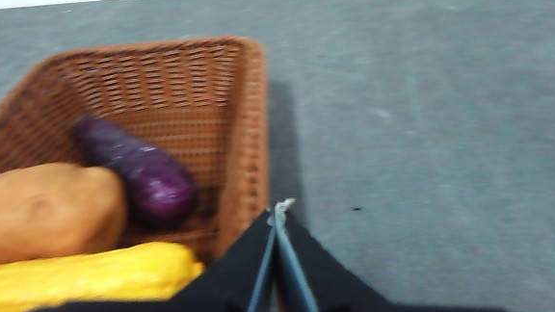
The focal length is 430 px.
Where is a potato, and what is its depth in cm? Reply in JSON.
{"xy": [52, 210], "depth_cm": 22.0}
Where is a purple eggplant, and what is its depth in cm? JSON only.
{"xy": [161, 189], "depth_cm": 25.3}
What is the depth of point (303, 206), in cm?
29.7
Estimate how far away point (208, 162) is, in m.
0.336
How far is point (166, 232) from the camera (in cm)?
27.8
